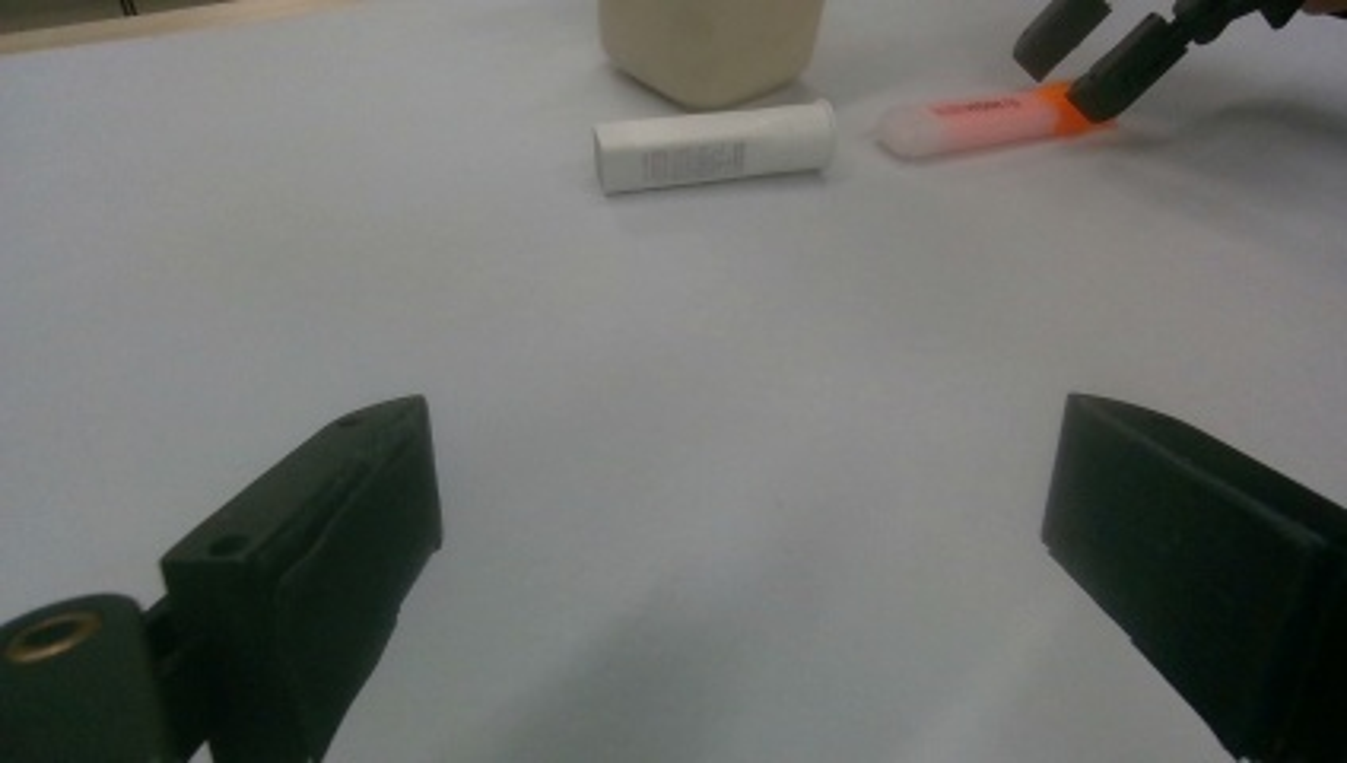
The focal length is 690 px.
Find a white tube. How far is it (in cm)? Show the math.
Location: (735, 144)
Opposite edges: (599, 159), (832, 133)
Size in the image = sqrt((832 - 599)**2 + (159 - 133)**2) = 234 px
Physical size ~ 8.7 cm
Depth = focal length * physical size / size in the image = 690 * 8.7 / 234 = 25.7 cm
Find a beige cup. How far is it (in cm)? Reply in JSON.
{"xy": [713, 52], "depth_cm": 27.4}
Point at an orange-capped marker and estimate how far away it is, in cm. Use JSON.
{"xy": [980, 122], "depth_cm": 28.8}
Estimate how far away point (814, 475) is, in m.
0.172
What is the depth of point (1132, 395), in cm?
19.7
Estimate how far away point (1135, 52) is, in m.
0.275
